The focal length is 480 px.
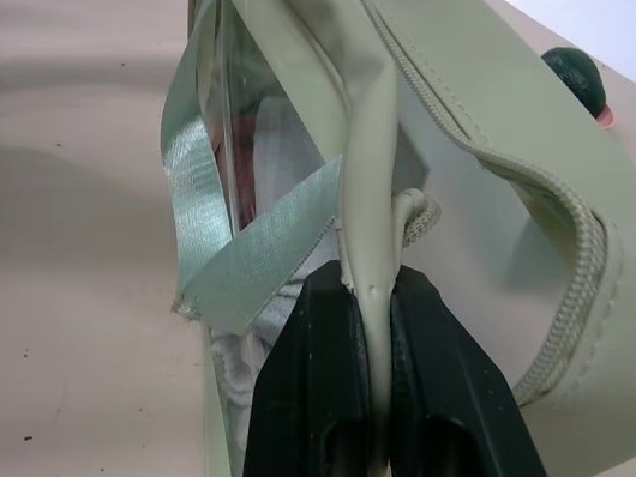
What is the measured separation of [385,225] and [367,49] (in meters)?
0.053

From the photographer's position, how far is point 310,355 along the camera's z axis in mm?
64

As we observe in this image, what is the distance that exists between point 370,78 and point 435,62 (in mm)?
20

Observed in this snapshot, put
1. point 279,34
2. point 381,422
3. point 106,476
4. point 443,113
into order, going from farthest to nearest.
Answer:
point 106,476
point 279,34
point 443,113
point 381,422

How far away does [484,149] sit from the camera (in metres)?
0.095

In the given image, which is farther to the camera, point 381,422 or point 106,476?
point 106,476

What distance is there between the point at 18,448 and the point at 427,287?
0.582 feet

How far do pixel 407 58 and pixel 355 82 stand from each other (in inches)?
0.59

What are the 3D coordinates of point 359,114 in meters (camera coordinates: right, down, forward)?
(0.009, -0.027, 0.101)

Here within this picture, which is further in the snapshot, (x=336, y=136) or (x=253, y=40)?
(x=253, y=40)

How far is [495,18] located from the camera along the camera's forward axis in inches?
4.87

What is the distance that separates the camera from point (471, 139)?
0.099 meters

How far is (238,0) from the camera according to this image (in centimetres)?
15.4

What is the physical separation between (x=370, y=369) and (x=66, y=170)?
10.71 inches

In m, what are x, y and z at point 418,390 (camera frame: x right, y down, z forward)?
(0.013, 0.020, 0.062)

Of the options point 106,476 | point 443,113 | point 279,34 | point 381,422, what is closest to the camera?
point 381,422

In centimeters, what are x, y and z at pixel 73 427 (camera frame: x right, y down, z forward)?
(-9.5, 7.4, 18.5)

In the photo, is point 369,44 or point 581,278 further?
point 369,44

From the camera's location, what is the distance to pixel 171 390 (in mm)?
203

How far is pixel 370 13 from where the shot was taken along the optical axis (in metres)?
0.123

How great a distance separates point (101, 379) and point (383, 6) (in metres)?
0.180

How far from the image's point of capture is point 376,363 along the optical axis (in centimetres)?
6.9

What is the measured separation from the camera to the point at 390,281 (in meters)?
0.076
